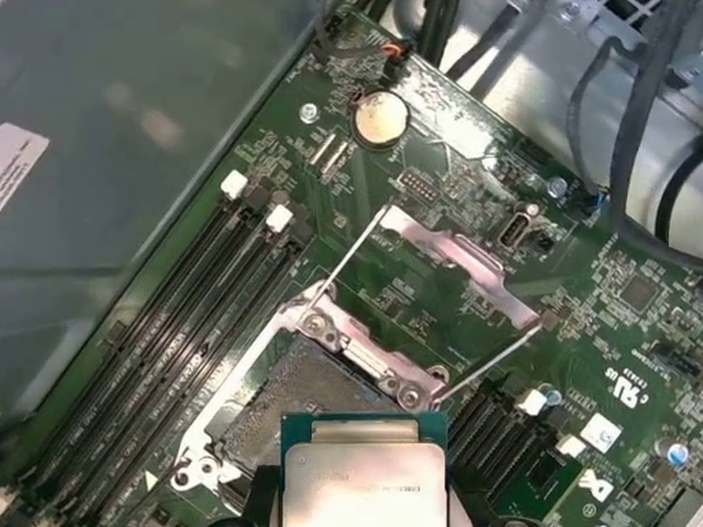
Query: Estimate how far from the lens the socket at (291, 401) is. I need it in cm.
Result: 21.1 centimeters
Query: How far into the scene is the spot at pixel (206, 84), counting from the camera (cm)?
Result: 16.1 centimeters
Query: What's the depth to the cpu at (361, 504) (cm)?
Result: 14.1 centimeters
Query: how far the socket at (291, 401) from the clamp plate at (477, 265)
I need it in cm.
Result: 9.0 centimeters
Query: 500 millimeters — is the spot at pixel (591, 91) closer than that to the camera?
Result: yes
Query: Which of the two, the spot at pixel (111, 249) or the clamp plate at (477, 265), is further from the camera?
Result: the clamp plate at (477, 265)
